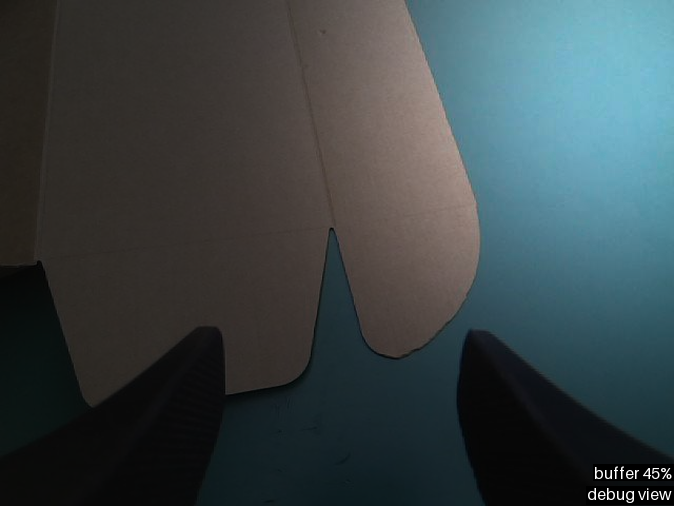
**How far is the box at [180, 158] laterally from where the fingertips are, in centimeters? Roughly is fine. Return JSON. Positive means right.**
{"right_cm": -11}

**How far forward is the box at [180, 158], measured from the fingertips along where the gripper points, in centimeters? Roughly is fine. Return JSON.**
{"value_cm": 25}

